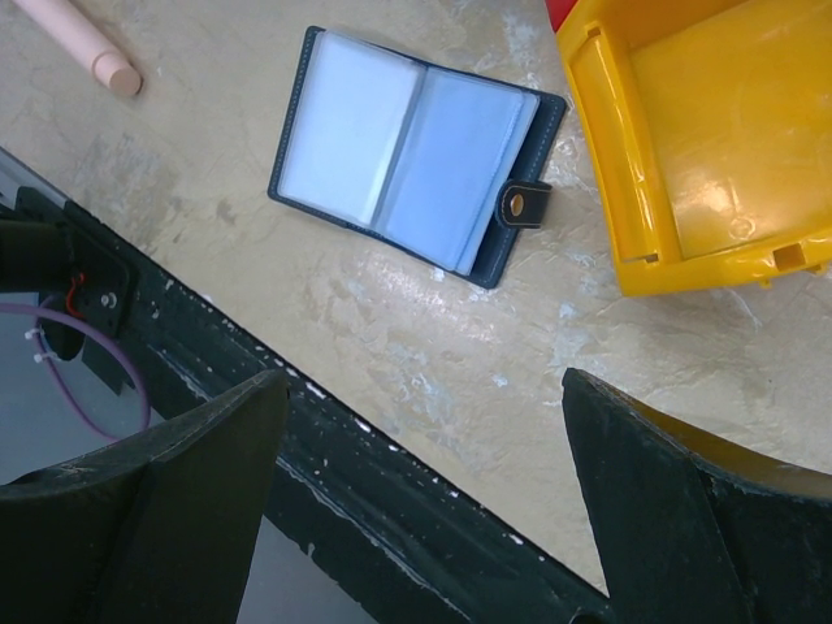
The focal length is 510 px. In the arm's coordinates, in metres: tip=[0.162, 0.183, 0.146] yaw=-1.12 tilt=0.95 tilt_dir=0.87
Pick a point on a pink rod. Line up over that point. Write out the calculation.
Pink rod: at (94, 55)
Spot straight below the gripper: (552, 346)
Error right in the image ~ -0.350 m
Error up in the image ~ 0.216 m
Image right, in the arm's axes = (cos(yaw), sin(yaw)) = (cos(-1.12), sin(-1.12)) = (0.436, -0.900)
Image up, in the arm's axes = (-sin(yaw), cos(yaw)) = (0.900, 0.436)
Move = error right * image right + error up * image up = -0.350 * (0.436, -0.900) + 0.216 * (0.900, 0.436) = (0.042, 0.409) m
Target = tip + move = (0.162, 0.183) + (0.042, 0.409) = (0.204, 0.592) m
Distance to move = sqrt(0.042**2 + 0.409**2) = 0.411 m
Lined up before moving (within 0.02 m)? 0.411 >= 0.02, so no
